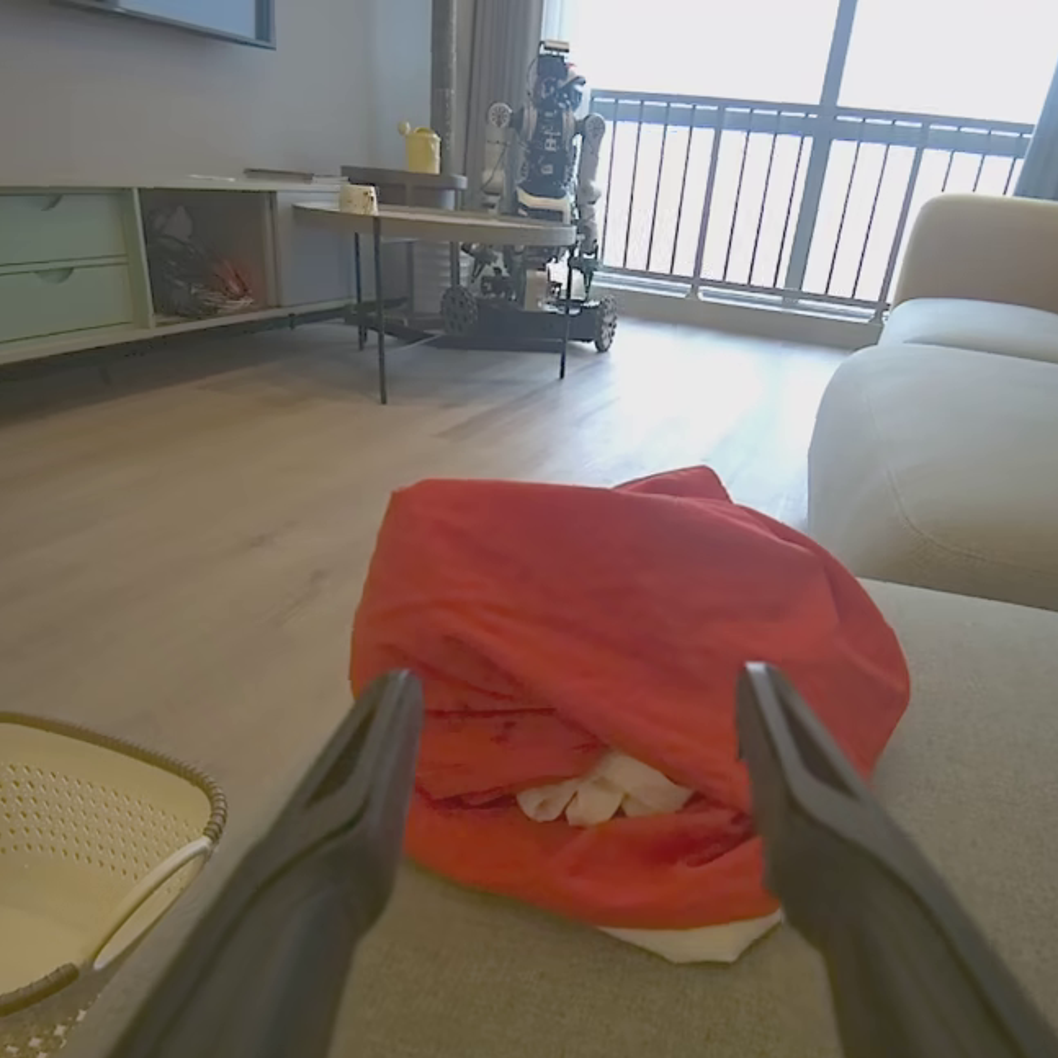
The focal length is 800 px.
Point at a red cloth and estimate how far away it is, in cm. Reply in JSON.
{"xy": [576, 607], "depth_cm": 27.6}
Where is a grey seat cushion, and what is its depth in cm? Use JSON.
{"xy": [1004, 329], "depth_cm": 180.1}
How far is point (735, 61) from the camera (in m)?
3.076
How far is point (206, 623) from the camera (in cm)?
108.1
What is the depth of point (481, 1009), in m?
0.238
